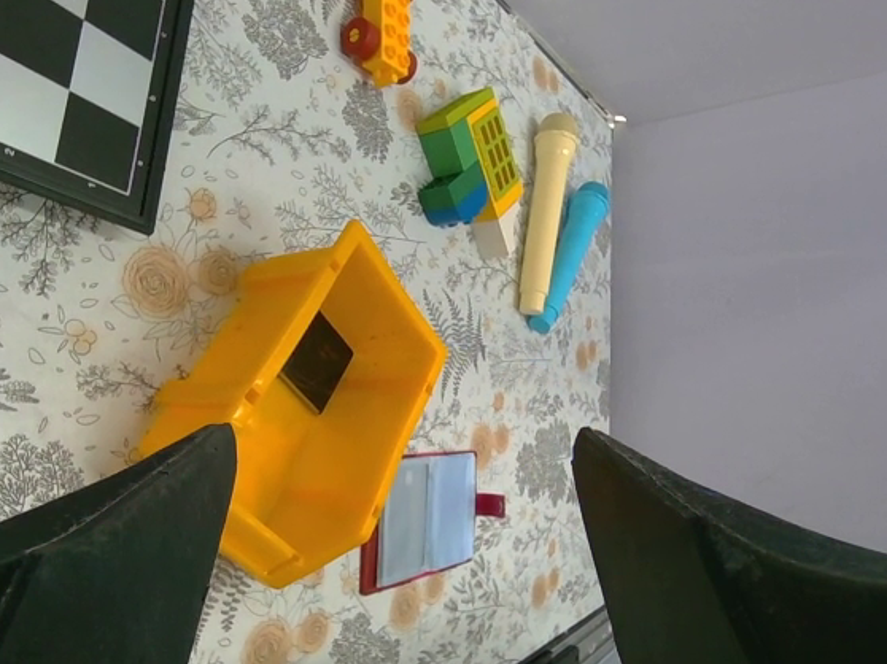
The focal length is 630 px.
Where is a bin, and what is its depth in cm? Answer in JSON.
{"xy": [391, 335], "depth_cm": 41.5}
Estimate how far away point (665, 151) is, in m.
0.957
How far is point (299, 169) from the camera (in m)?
0.422
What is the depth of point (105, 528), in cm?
8.6
